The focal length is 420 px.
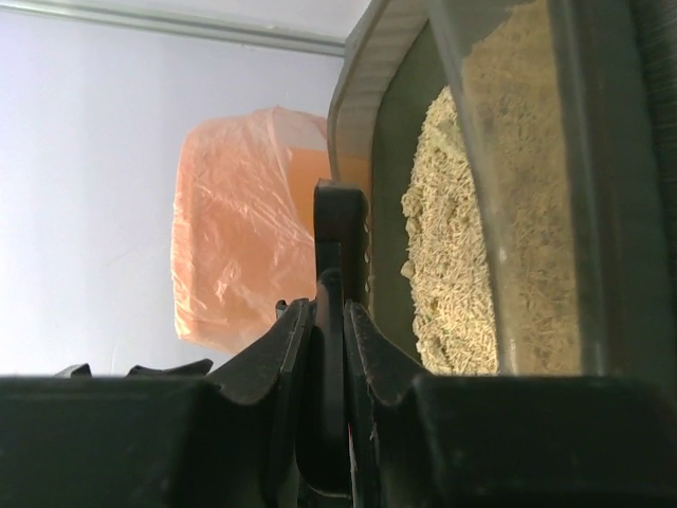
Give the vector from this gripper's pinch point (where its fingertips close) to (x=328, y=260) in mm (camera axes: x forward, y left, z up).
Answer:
(21, 0, 17)

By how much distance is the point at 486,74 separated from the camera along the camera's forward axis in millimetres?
159

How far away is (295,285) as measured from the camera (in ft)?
1.32

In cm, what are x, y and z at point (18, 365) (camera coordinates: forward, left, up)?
(79.8, 61.0, -20.7)

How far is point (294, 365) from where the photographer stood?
0.09m

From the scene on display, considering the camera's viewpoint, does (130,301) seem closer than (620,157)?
No

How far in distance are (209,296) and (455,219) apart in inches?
9.15

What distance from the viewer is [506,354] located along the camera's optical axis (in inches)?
6.26

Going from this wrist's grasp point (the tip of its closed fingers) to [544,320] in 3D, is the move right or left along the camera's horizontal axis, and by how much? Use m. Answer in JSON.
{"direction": "right", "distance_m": 0.077}

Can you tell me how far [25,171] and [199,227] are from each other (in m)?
0.61

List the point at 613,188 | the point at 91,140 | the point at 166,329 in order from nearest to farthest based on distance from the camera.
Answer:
the point at 613,188
the point at 91,140
the point at 166,329

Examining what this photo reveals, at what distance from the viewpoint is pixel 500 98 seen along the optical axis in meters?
0.16

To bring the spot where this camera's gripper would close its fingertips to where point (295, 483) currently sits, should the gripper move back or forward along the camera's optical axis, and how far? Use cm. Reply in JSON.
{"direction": "back", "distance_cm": 6.1}

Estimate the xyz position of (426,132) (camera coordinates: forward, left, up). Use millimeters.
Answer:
(380, -86, 116)

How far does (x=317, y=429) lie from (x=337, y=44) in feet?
2.89

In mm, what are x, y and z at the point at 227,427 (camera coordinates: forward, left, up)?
(44, 11, -18)

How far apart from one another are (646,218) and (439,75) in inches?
9.11

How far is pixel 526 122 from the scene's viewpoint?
0.15 m

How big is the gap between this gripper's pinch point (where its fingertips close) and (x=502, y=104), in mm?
101

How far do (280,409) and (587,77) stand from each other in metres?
0.17

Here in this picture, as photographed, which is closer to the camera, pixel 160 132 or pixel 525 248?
pixel 525 248

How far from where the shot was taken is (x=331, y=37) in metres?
0.83

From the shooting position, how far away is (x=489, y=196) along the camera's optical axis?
0.16 m

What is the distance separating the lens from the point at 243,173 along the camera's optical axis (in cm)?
38.5

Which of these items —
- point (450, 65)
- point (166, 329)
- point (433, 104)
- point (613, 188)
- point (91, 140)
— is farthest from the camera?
point (166, 329)

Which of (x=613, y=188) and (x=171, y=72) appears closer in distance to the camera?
(x=613, y=188)

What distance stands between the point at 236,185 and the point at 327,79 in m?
0.57
